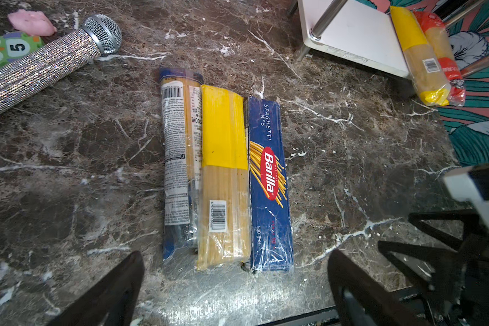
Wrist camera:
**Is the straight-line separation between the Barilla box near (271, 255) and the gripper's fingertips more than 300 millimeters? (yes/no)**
no

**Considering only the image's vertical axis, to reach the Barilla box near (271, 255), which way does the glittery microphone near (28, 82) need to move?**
down

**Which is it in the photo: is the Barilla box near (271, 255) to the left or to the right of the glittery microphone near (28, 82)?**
right

